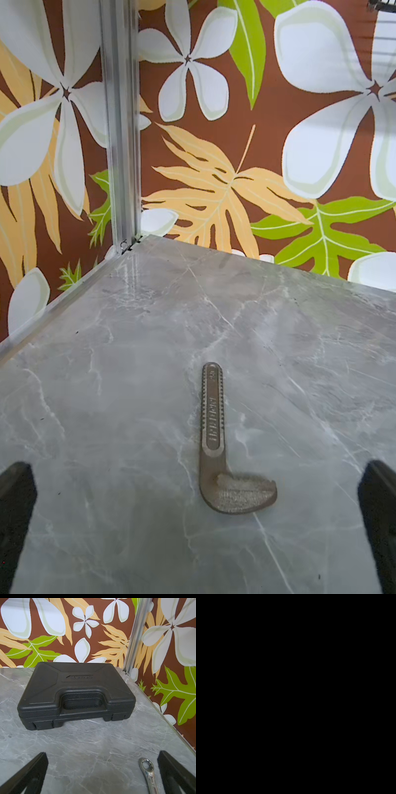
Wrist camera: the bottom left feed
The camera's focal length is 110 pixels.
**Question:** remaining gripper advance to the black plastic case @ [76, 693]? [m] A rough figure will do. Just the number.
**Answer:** 0.15

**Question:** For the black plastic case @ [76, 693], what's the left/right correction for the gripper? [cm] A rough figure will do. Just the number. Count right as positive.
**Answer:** -5

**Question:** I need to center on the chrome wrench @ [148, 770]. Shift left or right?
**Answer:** right

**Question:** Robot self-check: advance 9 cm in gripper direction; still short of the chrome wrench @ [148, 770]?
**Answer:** No.

